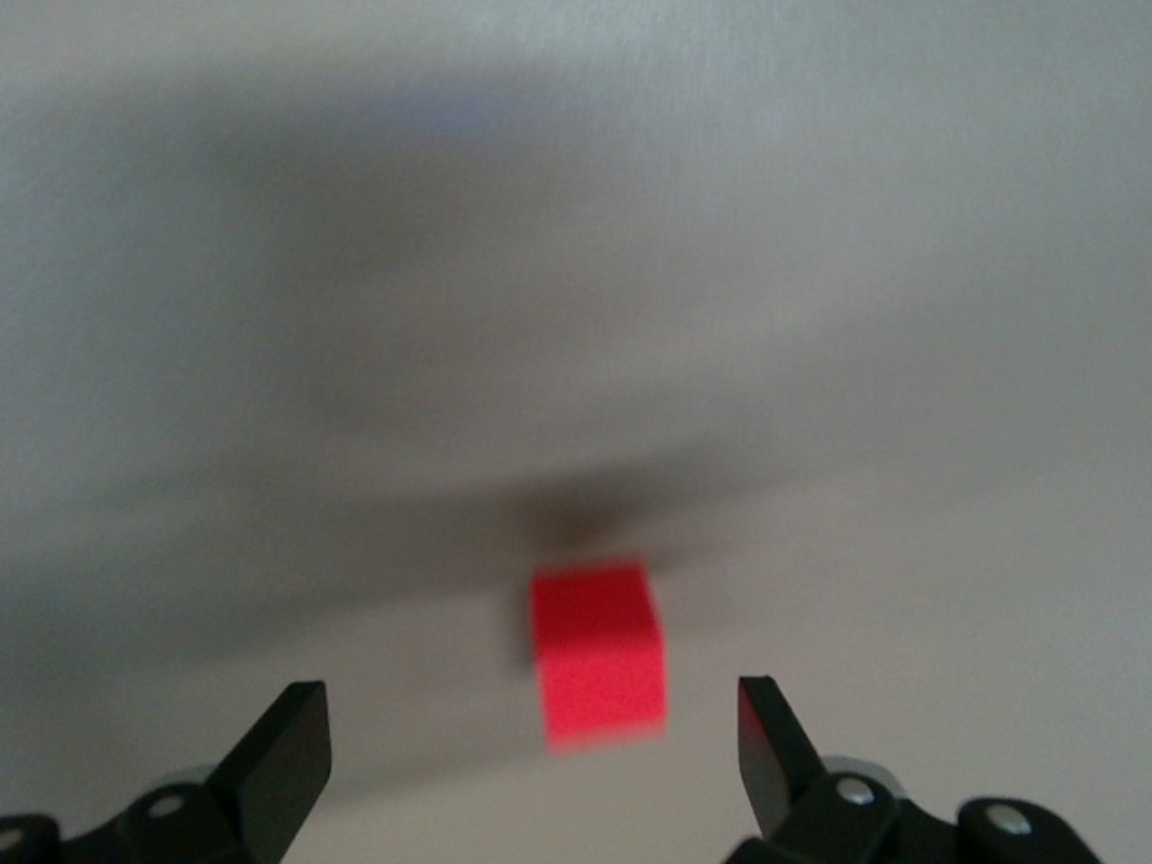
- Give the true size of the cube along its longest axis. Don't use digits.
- Five centimetres
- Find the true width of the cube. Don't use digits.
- Three centimetres
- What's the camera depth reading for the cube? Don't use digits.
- Seventeen centimetres
